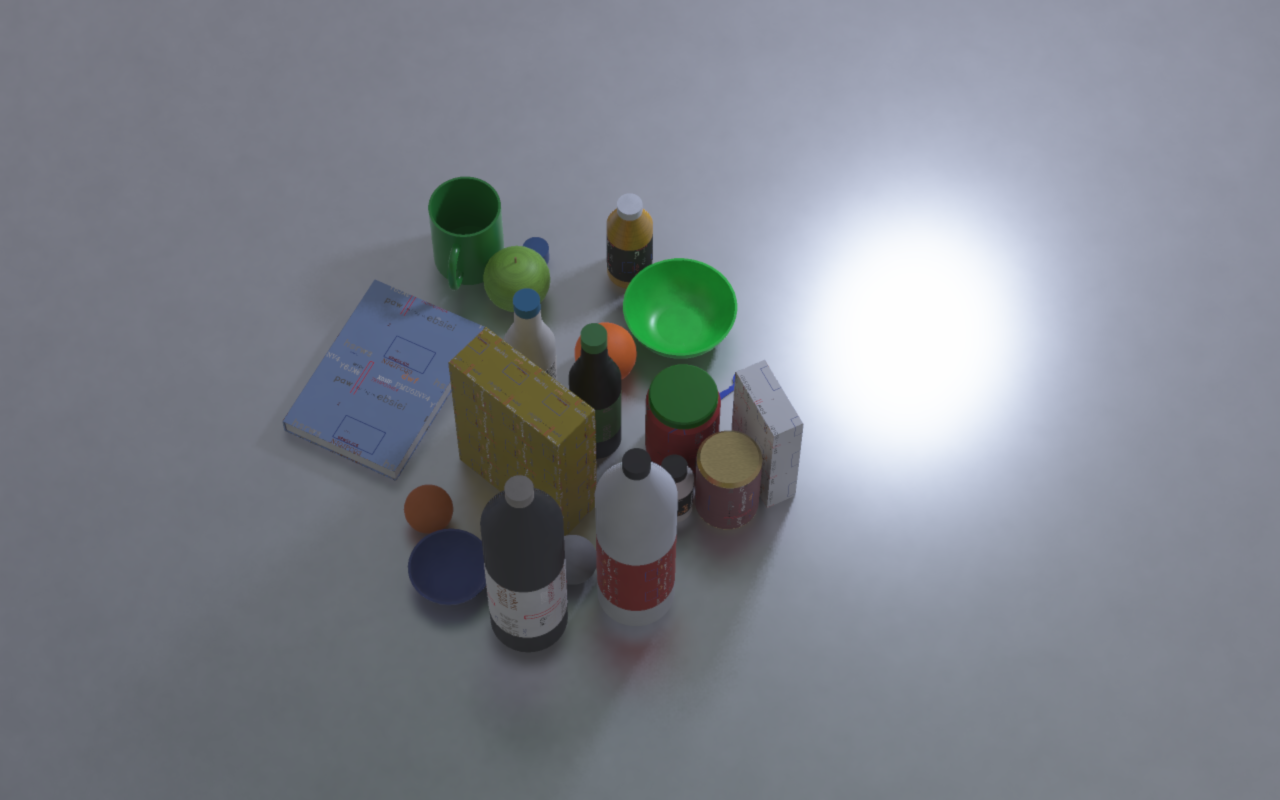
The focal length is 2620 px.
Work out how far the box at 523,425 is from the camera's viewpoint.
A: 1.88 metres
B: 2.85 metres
B
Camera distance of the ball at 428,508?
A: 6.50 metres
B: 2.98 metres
B
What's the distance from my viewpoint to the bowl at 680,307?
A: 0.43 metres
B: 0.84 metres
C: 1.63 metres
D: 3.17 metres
D
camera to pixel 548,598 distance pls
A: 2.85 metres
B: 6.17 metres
A
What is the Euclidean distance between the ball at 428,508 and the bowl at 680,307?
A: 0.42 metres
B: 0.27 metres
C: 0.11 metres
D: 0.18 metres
A
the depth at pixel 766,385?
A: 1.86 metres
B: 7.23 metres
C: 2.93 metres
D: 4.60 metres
C
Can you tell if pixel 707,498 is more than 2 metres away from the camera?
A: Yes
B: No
A
